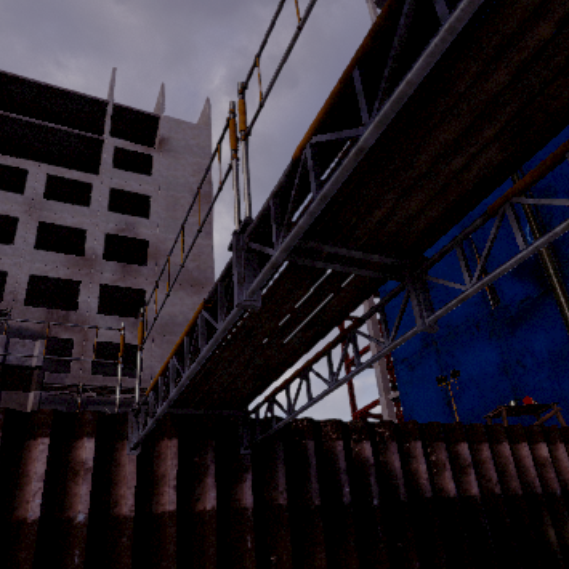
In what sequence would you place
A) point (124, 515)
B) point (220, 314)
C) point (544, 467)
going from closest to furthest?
point (220, 314)
point (124, 515)
point (544, 467)

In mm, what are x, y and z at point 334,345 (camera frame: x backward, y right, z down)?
(-5103, 513, 618)

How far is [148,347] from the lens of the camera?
32652 millimetres

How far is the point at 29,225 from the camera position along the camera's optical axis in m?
33.6

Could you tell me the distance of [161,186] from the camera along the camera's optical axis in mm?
39462

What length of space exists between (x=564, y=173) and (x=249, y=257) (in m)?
21.8

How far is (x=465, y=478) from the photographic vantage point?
329 inches

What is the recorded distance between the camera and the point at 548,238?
2950mm

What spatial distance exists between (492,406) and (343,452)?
57.9 feet

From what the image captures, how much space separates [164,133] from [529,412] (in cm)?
3700

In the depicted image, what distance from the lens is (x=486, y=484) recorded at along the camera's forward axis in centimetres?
849

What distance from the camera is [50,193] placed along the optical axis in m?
38.4

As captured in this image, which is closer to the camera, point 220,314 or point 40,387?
point 220,314

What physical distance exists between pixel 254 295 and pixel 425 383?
2571 centimetres

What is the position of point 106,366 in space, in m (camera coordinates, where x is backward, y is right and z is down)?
(-36.22, -12.24, 5.75)

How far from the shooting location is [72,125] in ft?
142

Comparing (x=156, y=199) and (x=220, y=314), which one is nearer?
(x=220, y=314)

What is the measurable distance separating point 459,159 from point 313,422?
18.0 ft

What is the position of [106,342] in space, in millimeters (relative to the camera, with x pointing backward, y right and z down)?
(-31819, -10741, 3576)

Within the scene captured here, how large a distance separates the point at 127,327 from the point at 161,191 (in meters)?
11.7

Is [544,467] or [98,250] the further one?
[98,250]

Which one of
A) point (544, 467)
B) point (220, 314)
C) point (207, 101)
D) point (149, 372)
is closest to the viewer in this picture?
point (220, 314)

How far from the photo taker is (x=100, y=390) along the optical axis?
29.3 m
